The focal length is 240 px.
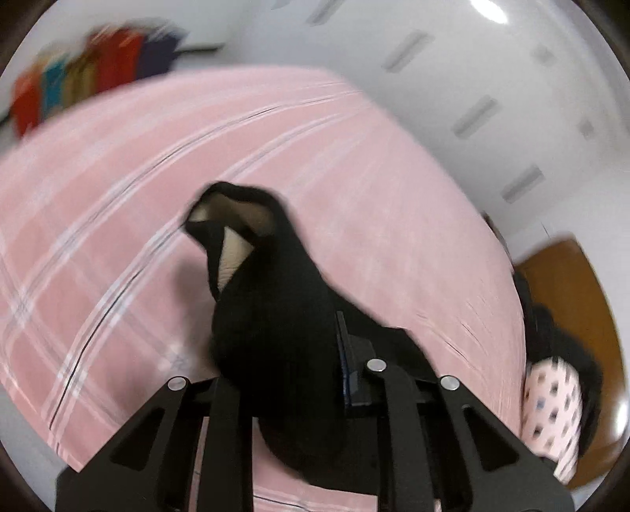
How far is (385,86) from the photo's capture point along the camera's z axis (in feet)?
5.022

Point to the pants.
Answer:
(276, 315)

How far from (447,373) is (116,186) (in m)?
0.589

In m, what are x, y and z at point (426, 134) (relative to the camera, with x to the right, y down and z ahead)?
(0.922, -0.999, 1.669)

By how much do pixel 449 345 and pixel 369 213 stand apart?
1.035 ft

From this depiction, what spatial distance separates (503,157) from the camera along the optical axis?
147.5 centimetres

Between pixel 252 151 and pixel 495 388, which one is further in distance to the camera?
pixel 495 388

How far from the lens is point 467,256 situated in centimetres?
70.9

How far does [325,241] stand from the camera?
0.353m

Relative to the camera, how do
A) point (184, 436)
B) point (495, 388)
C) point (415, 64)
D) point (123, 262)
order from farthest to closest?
1. point (415, 64)
2. point (495, 388)
3. point (123, 262)
4. point (184, 436)

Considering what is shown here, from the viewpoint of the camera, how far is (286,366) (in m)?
0.068

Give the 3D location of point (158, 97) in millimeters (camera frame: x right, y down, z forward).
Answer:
(-280, -284, 295)

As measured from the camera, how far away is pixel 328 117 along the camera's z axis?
0.611 metres

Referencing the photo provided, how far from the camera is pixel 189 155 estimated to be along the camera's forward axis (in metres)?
0.281

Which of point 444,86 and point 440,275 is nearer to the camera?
point 440,275

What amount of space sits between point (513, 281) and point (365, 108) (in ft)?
4.339

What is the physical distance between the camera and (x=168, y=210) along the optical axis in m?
0.234

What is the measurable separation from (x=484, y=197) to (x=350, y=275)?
215.5 centimetres
